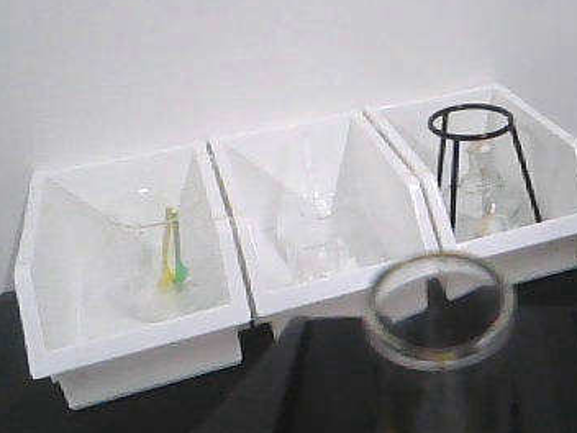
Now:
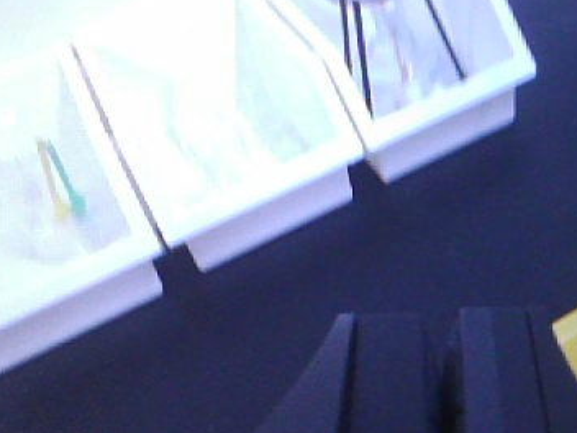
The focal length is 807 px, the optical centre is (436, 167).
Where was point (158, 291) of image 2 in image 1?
[237, 360]
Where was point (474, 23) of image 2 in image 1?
[558, 174]
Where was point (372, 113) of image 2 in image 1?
[455, 238]
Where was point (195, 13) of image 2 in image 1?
[315, 131]
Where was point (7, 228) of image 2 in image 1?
[114, 288]
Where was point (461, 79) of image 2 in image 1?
[538, 221]
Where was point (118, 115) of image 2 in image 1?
[239, 198]
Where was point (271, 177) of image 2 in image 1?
[358, 273]
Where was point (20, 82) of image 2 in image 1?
[157, 164]
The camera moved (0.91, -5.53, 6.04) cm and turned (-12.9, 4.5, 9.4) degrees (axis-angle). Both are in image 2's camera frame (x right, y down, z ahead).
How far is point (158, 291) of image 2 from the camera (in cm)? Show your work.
Match in image 1: (237, 360)
Lens distortion: small
Corrected for the turn = (237, 360) rotated by (12.9, -4.5, -9.4) degrees = (195, 212)
Parallax in y = 212 - 291 = -79 px
Pixels from centre = 212 - 167 = 45 px
Depth = (focal length · move down - pixels from centre · move ahead) / parallax = (807 · (-5.53) - 45 · 6.04) / (-79) = (-4462.71 - 271.8) / (-79) = -4734.51 / (-79) = 59.9 cm
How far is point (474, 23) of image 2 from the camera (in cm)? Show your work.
Match in image 1: (558, 174)
Lens distortion: small
Corrected for the turn = (558, 174) rotated by (12.9, -4.5, -9.4) degrees = (481, -24)
Parallax in y = -24 - 23 = -47 px
Pixels from centre = -24 - 167 = -191 px
Depth = (focal length · move down - pixels from centre · move ahead) / parallax = (807 · (-5.53) - (-191) · 6.04) / (-47) = (-4462.71 - (-1153.64)) / (-47) = -3309.07 / (-47) = 70.4 cm
